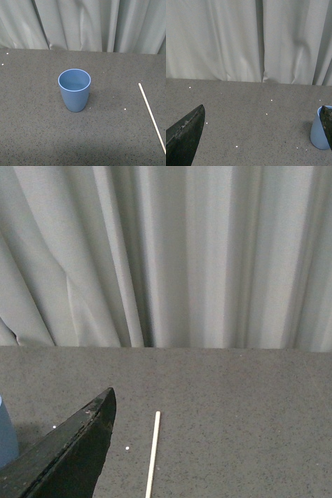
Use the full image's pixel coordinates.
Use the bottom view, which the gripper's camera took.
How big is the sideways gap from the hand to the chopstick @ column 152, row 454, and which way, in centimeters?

left 8.0 centimeters

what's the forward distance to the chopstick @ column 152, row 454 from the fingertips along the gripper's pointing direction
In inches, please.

7.2 inches

